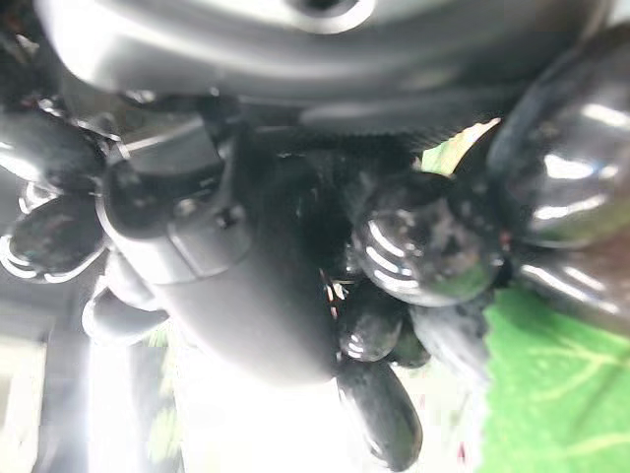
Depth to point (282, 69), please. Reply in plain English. Looks like 4.5 cm.
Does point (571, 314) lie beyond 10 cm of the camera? No
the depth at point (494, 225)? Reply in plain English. Estimated at 5.6 cm.
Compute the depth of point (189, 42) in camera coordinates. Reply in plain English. Around 4.1 cm.
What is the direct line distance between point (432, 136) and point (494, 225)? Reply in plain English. The distance is about 2.5 cm.
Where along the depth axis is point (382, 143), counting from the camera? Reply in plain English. Maybe 7.1 cm.
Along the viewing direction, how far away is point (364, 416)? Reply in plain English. 9.1 cm, roughly.
